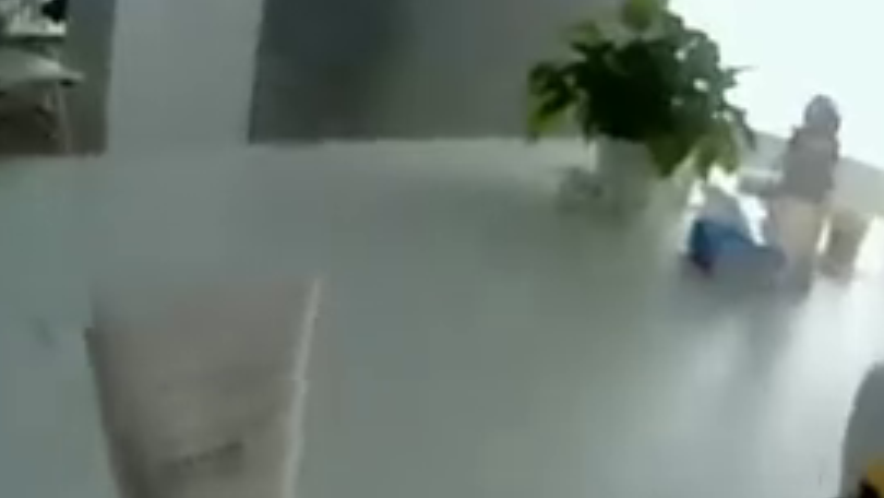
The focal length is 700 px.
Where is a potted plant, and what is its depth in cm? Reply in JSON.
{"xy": [643, 86], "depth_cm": 101.8}
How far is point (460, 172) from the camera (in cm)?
123.4
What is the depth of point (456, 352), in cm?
55.0
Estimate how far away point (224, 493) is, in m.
0.158
